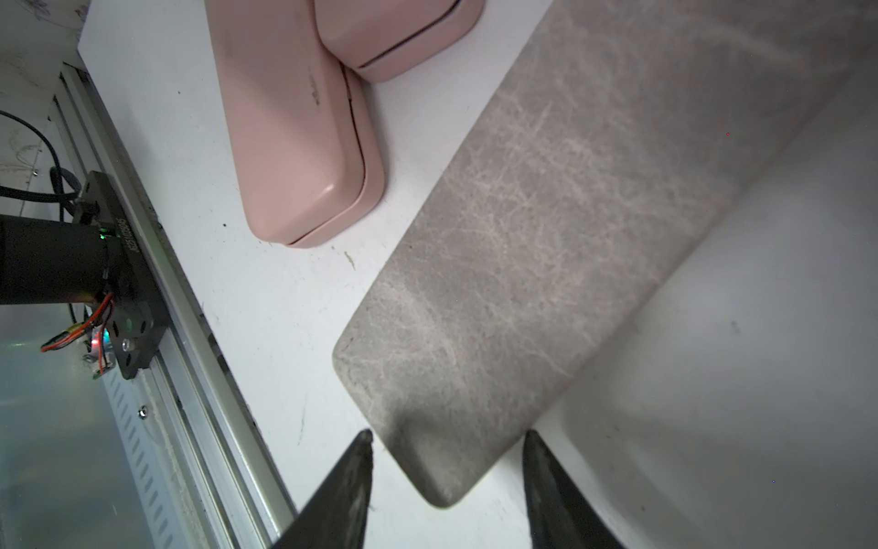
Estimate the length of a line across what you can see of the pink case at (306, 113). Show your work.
Real size ~ 7.1 cm
Opposite edges: (228, 129), (365, 102)
Apparent size = sqrt((365 - 228)**2 + (129 - 102)**2) = 140 px
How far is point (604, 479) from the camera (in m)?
0.105
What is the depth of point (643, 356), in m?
0.100
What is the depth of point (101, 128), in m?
0.321
